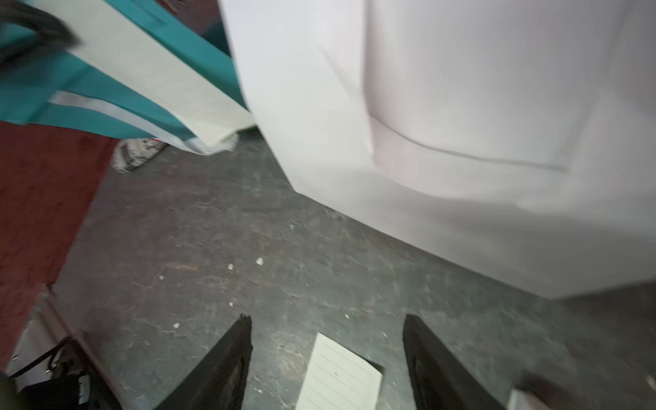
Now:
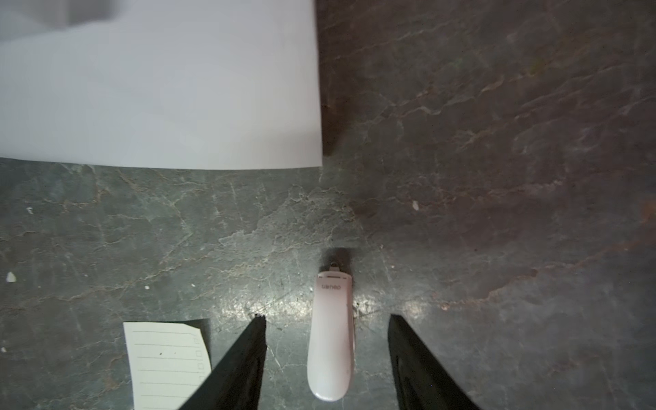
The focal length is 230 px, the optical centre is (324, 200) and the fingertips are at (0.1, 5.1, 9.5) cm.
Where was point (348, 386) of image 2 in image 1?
out of view
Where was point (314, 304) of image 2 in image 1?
out of view
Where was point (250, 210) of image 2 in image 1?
[457, 300]
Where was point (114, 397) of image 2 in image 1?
[285, 386]
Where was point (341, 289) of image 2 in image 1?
out of view
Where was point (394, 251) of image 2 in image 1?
out of view
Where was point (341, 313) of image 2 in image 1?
out of view
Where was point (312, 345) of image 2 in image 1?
out of view
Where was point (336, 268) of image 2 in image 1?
[535, 395]
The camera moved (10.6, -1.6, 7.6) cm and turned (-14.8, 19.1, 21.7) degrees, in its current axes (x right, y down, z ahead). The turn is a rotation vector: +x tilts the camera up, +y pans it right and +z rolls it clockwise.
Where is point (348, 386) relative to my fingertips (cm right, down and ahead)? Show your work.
In image 1: out of view, so can't triangulate
Depth ≈ 12.4 cm
Right of the camera ≈ 1.3 cm
Down from the camera ≈ 9.3 cm
Offset = (right, down, depth) - fingertips = (1.3, 9.3, 12.4) - (0.1, 5.1, 9.5) = (1.2, 4.2, 2.9) cm
Between the fingers? no
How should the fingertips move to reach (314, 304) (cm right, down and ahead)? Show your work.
In image 1: out of view, so can't triangulate
Depth ≈ 13.5 cm
Right of the camera ≈ -0.6 cm
Down from the camera ≈ 5.7 cm
Offset = (right, down, depth) - fingertips = (-0.6, 5.7, 13.5) - (0.1, 5.1, 9.5) = (-0.7, 0.6, 4.0) cm
Between the fingers? no
